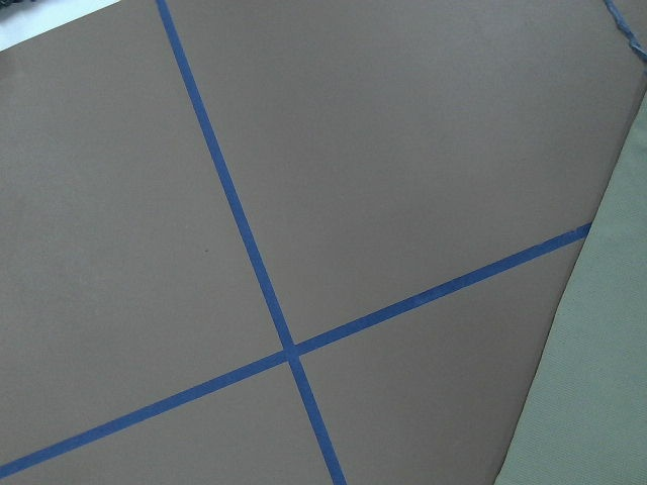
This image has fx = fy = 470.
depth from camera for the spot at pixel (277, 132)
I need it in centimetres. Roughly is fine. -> 45
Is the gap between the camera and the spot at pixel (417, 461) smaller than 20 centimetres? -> no
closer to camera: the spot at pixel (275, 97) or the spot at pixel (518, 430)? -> spot at pixel (518, 430)
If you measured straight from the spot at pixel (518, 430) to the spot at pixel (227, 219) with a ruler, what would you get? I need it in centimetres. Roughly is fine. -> 30
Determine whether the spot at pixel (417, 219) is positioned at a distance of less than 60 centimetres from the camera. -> yes
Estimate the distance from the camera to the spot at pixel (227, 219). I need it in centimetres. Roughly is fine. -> 43
